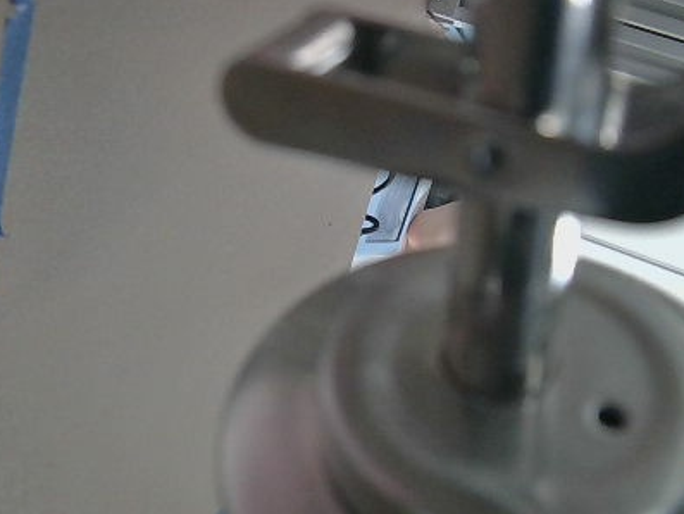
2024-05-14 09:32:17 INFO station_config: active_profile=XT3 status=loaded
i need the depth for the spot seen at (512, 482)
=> 117 mm.
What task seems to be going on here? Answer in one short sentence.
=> It isn't clear what task is going on, as a blurry metal object close to the camera blocks much of the view.
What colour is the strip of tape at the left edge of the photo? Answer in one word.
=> Blue
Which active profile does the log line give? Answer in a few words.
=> XT3
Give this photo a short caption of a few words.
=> Blurry metal object above a plain surface
